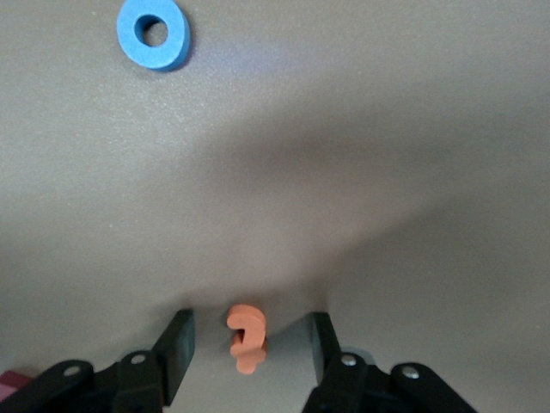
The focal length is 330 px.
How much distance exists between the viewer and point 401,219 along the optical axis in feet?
0.460

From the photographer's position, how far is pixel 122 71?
0.421ft

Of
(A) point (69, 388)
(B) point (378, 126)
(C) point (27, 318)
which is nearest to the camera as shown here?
(A) point (69, 388)

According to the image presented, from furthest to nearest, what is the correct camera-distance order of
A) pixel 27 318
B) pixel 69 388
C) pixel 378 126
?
pixel 27 318 > pixel 378 126 > pixel 69 388

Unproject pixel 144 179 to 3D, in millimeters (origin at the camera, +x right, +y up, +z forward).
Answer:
(-55, 12, 138)

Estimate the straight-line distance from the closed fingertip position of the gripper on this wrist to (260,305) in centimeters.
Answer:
2.0

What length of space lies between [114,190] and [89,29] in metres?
0.062

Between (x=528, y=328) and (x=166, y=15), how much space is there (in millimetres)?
200

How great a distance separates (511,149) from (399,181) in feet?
0.152

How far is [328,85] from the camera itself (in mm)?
128

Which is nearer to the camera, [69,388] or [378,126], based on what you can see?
[69,388]

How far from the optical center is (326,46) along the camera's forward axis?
0.410 feet

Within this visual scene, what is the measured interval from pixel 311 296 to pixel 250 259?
0.032 metres

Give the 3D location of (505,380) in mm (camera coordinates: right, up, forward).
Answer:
(109, -83, 158)

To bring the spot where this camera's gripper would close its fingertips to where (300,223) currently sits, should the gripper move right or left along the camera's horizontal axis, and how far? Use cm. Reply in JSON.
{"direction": "right", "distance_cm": 2.1}

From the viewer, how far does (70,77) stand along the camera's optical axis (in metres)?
0.129

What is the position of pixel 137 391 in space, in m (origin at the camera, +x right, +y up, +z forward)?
(-0.040, -0.052, 0.094)

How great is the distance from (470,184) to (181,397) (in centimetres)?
16.6

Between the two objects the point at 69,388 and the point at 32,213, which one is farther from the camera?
the point at 32,213

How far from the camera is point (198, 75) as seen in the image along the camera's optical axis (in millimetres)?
128

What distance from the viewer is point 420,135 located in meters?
0.132

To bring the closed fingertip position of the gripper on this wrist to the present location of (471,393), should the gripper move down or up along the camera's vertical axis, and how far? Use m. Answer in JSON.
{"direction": "down", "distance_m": 0.030}

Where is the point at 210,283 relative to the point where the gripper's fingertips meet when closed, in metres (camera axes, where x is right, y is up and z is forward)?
(-0.019, 0.026, -0.015)

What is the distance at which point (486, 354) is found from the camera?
0.155m

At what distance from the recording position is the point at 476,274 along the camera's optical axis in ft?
0.477

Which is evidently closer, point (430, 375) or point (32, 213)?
point (430, 375)
